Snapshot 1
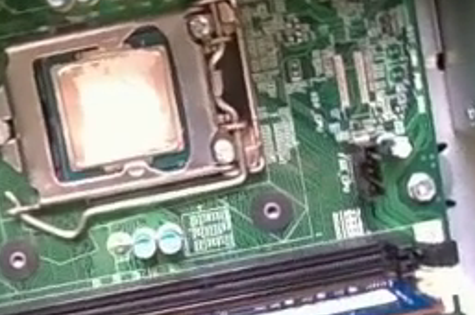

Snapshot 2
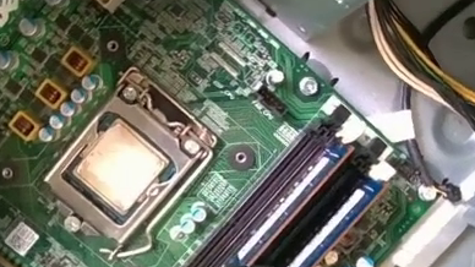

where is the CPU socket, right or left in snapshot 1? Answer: left
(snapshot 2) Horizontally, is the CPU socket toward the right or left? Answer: left
